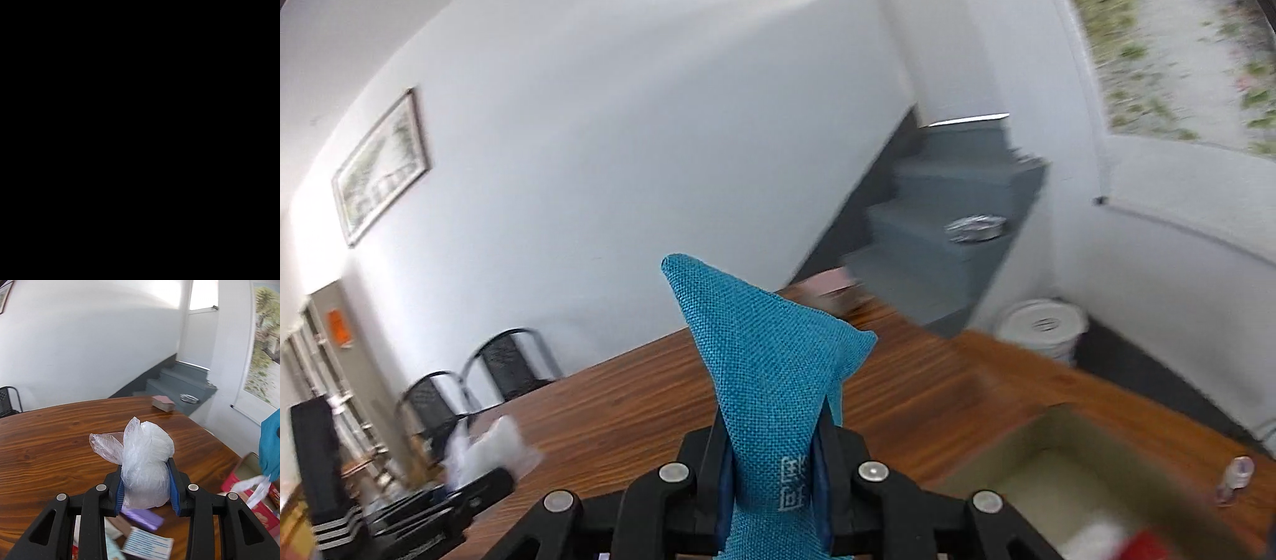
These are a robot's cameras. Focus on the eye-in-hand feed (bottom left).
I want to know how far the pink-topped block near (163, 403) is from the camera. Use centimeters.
Approx. 61.8 centimeters.
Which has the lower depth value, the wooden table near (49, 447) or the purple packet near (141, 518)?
The purple packet.
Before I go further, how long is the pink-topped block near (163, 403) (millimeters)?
Approx. 123 millimeters.
